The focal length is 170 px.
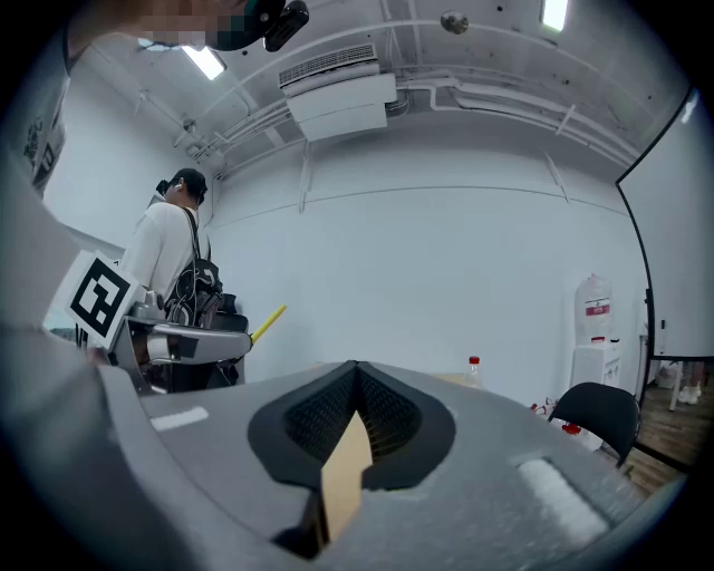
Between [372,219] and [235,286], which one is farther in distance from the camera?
[235,286]

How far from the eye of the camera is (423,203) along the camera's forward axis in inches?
44.05

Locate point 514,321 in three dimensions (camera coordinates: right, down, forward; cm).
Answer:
(96.4, 24.6, 81.0)

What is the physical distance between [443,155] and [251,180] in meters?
2.167

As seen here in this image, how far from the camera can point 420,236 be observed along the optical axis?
107.8 centimetres

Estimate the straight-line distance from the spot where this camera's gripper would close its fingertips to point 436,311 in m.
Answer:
0.986

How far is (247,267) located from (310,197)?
0.889 metres

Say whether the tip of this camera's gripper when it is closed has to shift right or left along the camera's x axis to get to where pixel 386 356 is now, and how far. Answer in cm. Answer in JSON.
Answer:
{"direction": "right", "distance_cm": 17.9}

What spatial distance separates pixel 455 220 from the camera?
1.034 metres

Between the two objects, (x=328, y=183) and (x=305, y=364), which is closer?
(x=305, y=364)

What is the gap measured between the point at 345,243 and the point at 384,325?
63.4cm

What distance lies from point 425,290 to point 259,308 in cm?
131.1

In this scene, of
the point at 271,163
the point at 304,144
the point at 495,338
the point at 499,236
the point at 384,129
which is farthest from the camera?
the point at 271,163

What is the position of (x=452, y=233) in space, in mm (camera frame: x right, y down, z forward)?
(627, -323, 1024)

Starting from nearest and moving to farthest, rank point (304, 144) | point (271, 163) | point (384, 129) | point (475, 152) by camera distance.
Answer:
point (475, 152)
point (384, 129)
point (304, 144)
point (271, 163)

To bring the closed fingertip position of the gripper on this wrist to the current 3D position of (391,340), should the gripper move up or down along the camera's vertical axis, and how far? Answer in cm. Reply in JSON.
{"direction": "down", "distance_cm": 30.8}

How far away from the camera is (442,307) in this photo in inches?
37.64

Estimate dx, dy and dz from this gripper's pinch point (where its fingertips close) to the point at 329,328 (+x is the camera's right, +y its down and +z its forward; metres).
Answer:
(-0.189, 0.263, 1.010)

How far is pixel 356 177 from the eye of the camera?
132.3 cm

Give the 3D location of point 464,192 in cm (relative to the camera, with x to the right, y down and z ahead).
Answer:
(78.8, -66.6, 105.2)

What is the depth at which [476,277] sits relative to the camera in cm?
93.1

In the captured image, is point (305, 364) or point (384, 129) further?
point (384, 129)

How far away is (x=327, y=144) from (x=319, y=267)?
4.691 feet

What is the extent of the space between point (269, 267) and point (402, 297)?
44.16 inches

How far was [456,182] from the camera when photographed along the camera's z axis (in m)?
1.083

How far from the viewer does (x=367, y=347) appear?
102.5cm

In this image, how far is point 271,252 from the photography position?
1.394 metres
